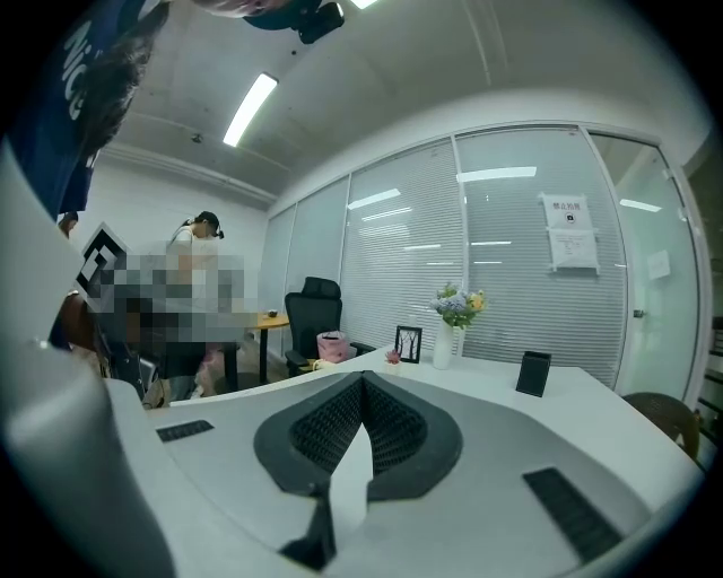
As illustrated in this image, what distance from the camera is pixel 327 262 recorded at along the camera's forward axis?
174.1 centimetres

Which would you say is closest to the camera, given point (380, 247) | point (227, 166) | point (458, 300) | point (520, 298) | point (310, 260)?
point (458, 300)

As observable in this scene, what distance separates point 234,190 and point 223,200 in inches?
13.51

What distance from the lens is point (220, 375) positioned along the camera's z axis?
4.674ft

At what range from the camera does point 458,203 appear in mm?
1001

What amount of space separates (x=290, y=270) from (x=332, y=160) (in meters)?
1.547

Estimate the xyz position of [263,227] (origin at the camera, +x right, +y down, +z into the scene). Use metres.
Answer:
(-1.924, -1.204, 2.927)

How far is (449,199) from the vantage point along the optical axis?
104.1 cm

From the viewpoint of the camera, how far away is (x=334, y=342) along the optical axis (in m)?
1.210

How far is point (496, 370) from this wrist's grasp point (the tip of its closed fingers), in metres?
0.741

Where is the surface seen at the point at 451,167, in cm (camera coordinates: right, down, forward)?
(65.3, -91.0, 103.3)

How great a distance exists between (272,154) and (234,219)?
1346mm

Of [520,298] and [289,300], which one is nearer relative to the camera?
[520,298]

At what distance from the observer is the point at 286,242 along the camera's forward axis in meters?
2.343

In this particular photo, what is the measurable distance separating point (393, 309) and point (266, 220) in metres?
3.123

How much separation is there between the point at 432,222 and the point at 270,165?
3.230m

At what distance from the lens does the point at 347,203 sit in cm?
163.0

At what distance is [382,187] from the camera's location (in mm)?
1397

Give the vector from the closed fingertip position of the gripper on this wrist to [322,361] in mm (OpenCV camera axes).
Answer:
(-290, 471, 1063)

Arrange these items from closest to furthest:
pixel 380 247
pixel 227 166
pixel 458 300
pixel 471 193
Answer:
1. pixel 458 300
2. pixel 471 193
3. pixel 380 247
4. pixel 227 166

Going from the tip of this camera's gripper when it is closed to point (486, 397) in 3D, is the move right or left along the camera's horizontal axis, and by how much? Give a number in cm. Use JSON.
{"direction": "right", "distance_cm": 34.9}

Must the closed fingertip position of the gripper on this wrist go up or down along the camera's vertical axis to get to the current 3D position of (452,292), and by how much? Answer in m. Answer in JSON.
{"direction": "up", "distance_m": 0.041}

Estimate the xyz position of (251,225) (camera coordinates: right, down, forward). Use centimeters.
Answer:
(-208.6, -120.3, 274.5)

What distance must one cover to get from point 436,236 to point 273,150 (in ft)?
10.346

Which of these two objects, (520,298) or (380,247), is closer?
(520,298)

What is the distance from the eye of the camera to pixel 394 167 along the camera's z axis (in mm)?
1339

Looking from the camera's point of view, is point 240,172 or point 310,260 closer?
point 310,260
